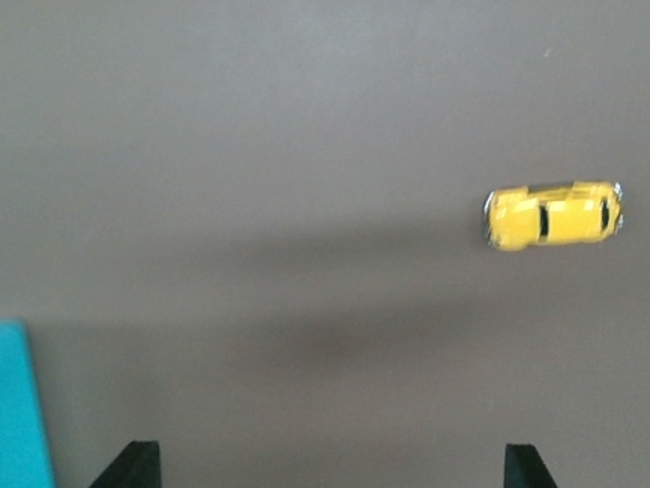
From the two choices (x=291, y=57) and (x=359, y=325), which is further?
(x=359, y=325)

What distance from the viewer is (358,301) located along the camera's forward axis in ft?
1.630

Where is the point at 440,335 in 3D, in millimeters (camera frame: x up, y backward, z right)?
(-79, -499, 100)

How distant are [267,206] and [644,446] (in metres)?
0.405

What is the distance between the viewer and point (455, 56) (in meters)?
0.448

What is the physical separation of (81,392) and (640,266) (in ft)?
1.633

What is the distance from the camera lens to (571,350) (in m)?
0.496

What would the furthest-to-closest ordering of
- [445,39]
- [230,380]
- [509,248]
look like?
[230,380] > [509,248] > [445,39]

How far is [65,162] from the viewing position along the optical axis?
0.484 metres

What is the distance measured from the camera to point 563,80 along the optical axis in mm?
447

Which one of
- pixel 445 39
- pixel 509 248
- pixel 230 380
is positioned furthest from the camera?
pixel 230 380

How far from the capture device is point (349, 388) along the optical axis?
0.515 meters

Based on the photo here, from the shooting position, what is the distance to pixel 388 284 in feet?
1.614

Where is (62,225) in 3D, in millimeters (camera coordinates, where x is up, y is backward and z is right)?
(15, -496, -216)

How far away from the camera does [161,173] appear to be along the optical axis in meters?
0.482

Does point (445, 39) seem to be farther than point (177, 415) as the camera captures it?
No

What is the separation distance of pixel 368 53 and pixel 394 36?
0.077 feet

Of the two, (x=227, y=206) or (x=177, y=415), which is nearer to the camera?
(x=227, y=206)

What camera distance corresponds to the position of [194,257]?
49.6 cm

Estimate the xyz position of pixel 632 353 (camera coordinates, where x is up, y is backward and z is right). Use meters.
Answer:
(-0.097, -0.493, 0.272)

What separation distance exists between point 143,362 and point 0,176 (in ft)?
0.629

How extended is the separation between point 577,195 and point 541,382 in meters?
0.172

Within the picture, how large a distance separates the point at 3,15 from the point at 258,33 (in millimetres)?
195
